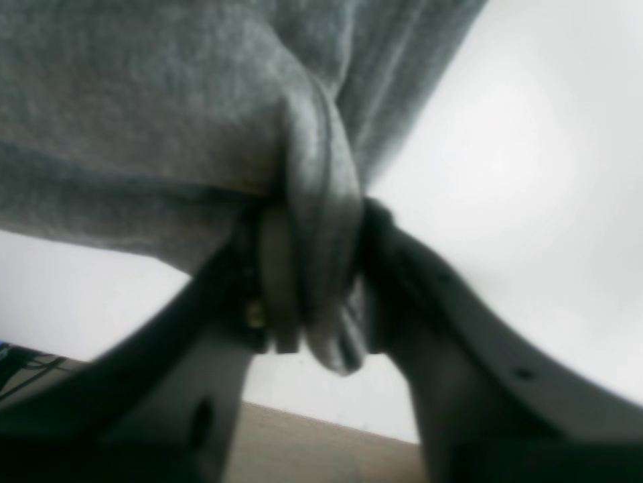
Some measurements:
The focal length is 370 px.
d(the T-shirt at column 99, row 101, point column 445, row 92) - 0.093m.
point column 596, row 200 depth estimate - 0.114m.
